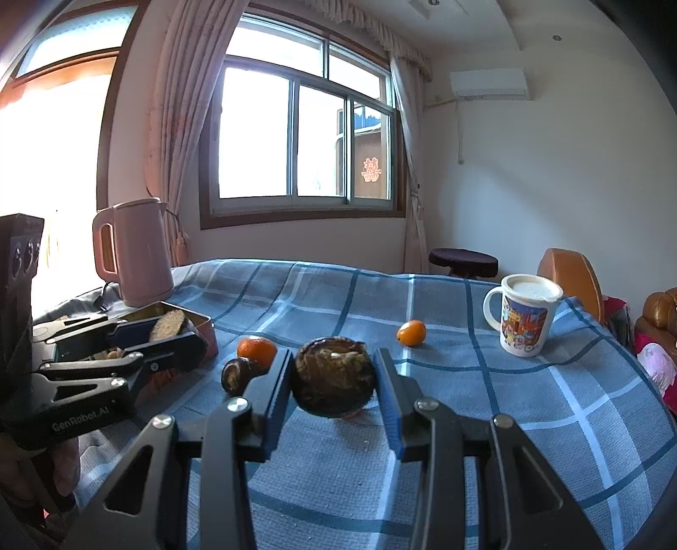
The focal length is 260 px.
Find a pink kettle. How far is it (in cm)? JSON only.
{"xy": [130, 249], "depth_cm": 42.2}
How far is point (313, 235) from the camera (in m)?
1.704
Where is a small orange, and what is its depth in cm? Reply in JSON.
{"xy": [412, 333], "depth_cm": 32.8}
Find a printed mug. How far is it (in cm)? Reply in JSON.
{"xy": [529, 300], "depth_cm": 25.3}
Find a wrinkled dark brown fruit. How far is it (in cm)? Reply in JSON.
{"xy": [332, 377], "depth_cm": 10.2}
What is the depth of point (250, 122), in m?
1.269
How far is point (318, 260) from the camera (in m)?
1.780
